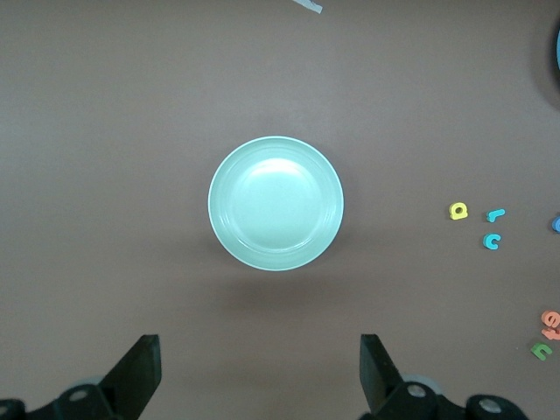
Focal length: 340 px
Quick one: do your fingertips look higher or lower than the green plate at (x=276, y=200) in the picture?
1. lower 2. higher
1

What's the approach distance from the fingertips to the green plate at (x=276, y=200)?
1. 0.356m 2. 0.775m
1

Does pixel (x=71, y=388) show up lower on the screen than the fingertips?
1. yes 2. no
1

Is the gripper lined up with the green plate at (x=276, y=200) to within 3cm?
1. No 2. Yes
1

